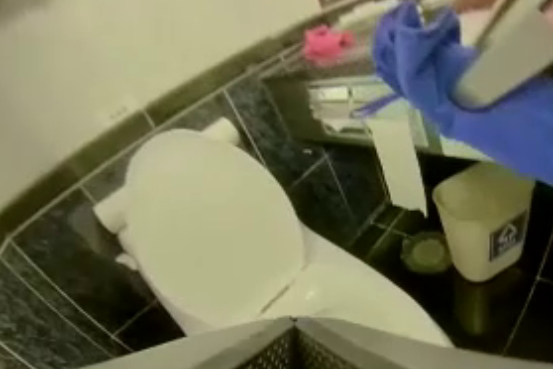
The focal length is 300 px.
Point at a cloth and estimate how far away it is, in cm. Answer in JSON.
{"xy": [532, 131], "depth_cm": 14.5}
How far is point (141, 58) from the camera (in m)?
0.685
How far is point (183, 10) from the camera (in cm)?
72.3
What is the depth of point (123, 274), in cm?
73.9
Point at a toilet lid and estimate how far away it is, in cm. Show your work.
Position in the image: (211, 223)
Edge pixels: (149, 281), (263, 168)
Size in the image = sqrt((263 - 149)^2 + (281 - 168)^2) = 161 px
True size: about 34.4 cm
Depth = focal length * true size / size in the image = 300 * 34.4 / 161 = 64.1 cm
